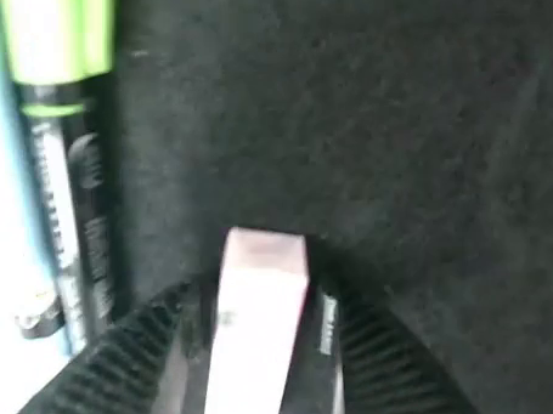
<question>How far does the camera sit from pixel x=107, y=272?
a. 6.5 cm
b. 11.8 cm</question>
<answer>b.</answer>
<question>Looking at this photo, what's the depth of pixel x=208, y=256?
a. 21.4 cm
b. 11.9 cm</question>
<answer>b.</answer>
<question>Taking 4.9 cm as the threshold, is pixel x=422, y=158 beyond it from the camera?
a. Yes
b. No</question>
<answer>a.</answer>
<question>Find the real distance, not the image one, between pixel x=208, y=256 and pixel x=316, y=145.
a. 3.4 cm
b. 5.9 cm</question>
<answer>a.</answer>
